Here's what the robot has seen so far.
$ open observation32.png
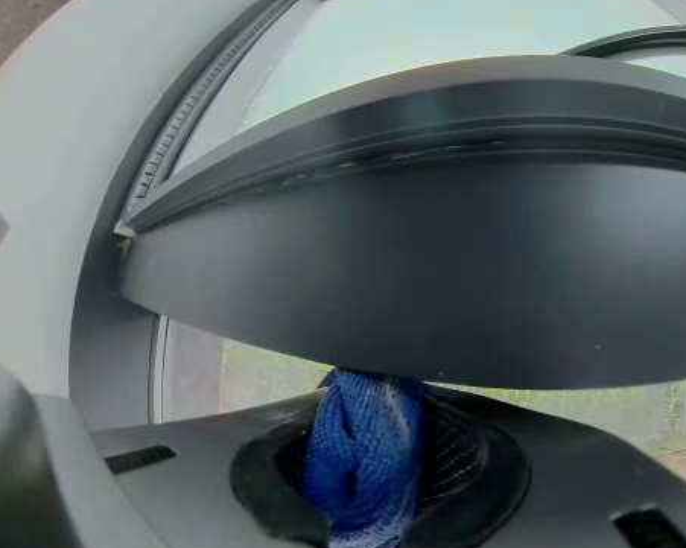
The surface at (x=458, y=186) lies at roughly 5.8 centimetres from the camera.
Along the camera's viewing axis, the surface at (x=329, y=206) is 9.8 centimetres out.
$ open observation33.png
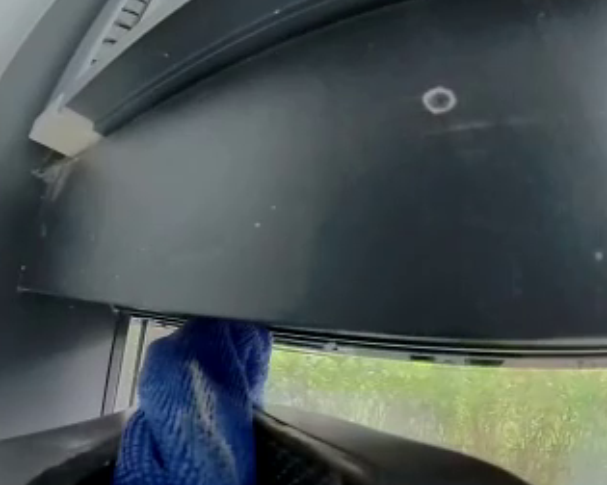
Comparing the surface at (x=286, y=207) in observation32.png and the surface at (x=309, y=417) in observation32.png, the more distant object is the surface at (x=286, y=207) in observation32.png.
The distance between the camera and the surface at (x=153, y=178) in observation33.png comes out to 6.6 centimetres.
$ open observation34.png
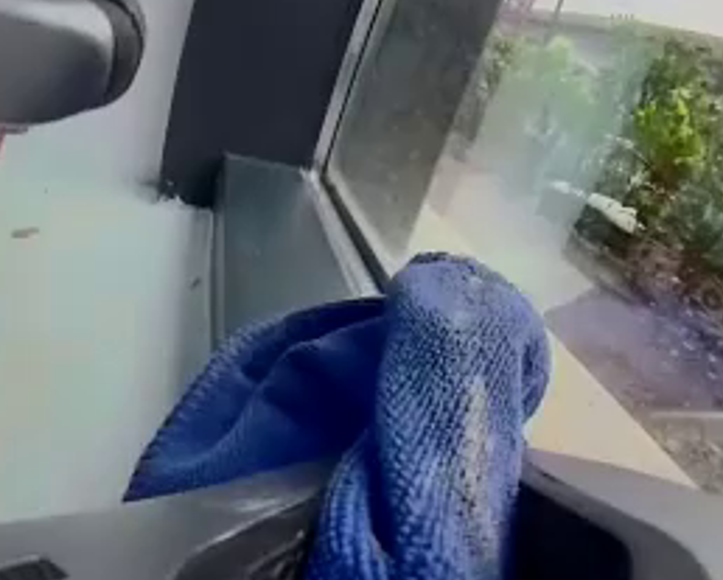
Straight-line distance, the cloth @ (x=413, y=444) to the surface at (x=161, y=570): 4.8 centimetres.
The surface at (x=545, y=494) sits 7.6 centimetres from the camera.
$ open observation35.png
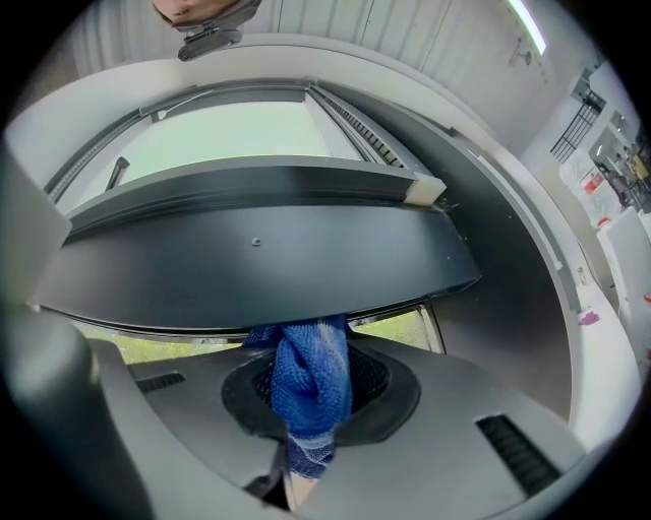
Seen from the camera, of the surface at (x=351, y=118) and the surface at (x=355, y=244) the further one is the surface at (x=351, y=118).
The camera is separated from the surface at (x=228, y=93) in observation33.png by 6.4 centimetres.
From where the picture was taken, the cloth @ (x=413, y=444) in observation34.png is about 8.0 centimetres away.
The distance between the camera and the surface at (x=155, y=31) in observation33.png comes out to 6.1 centimetres.
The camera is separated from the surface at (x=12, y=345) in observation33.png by 8.3 centimetres.
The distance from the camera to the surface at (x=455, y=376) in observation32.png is 6.9 centimetres.
